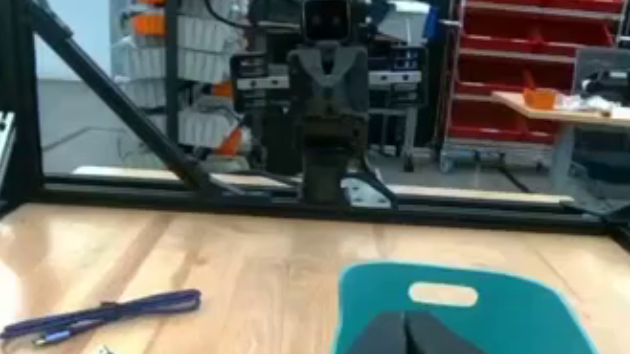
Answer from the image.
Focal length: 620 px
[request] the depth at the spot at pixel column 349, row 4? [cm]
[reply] Approximately 58.7 cm
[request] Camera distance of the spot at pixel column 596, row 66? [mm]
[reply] Approximately 2775 mm
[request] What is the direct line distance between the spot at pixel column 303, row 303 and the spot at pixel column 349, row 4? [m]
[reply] Approximately 0.275 m
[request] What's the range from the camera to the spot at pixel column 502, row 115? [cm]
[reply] Approximately 444.6 cm
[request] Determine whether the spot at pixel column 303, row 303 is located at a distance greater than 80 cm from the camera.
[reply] No
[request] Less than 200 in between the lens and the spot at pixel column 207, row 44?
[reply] Yes
